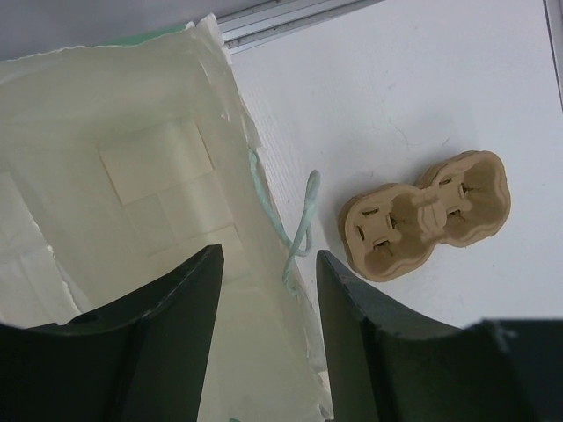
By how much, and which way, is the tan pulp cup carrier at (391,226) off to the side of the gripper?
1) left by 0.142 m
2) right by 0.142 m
2
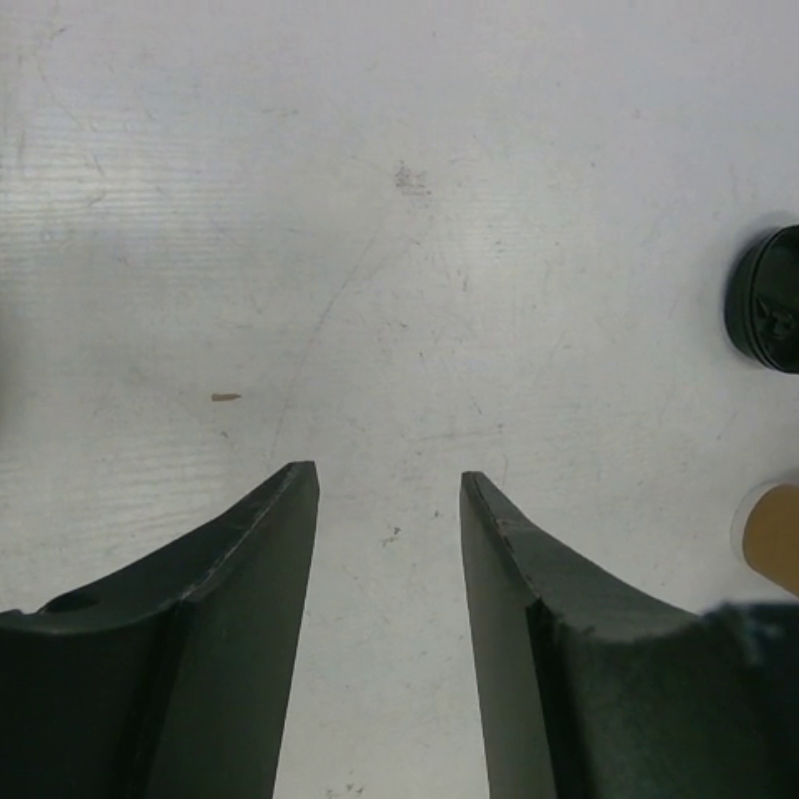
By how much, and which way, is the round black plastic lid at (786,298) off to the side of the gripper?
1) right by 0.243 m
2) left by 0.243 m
1
